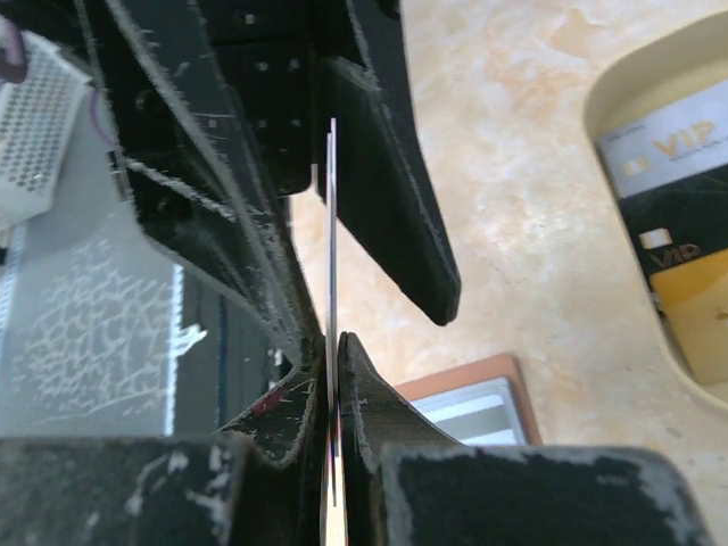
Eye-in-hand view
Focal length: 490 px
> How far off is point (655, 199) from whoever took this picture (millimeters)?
That's 257 millimeters.
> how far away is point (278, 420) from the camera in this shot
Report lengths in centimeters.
It's roughly 8.2 centimeters from the lens.
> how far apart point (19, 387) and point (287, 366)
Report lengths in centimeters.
They're about 40.1 centimeters apart.
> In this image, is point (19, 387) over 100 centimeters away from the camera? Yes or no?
No
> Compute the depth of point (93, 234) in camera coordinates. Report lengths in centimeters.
Point (93, 234) sits about 58.1 centimeters away.
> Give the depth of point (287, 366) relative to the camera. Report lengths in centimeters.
About 37.0 centimeters from the camera.
